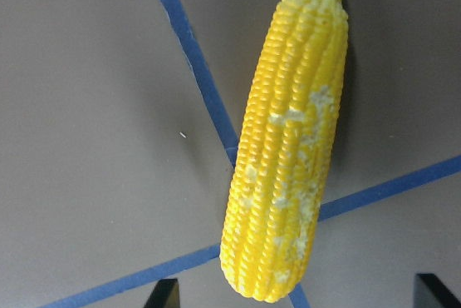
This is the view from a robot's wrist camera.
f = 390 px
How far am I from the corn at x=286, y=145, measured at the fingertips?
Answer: 6.4 cm
